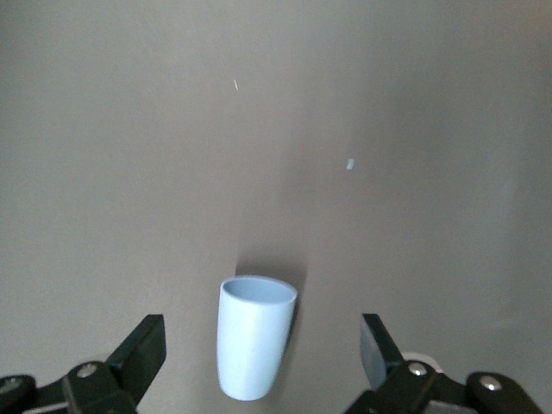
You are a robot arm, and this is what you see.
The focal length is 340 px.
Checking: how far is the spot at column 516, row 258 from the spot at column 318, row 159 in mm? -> Approx. 265 millimetres.
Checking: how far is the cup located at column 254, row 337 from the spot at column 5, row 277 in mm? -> Approx. 282 millimetres.
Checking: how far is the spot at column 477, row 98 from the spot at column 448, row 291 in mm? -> Approx. 232 millimetres.
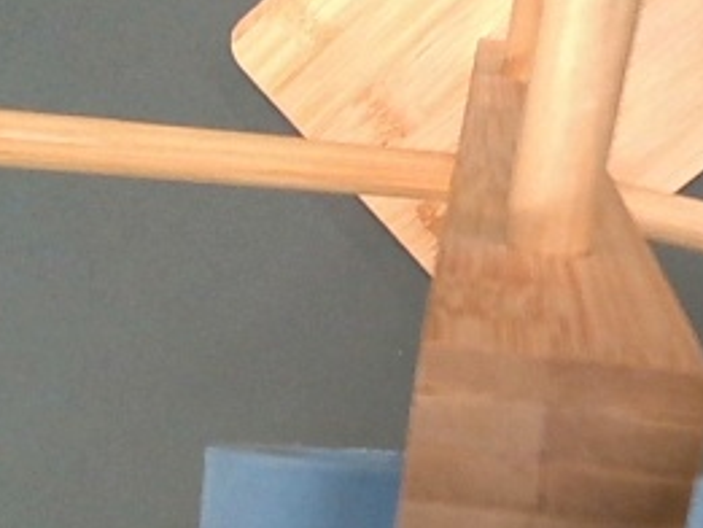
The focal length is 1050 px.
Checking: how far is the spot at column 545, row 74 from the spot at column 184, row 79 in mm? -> Approx. 348 millimetres.
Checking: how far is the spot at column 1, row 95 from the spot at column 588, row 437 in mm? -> Approx. 396 millimetres.
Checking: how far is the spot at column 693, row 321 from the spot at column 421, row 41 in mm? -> Approx. 165 millimetres.
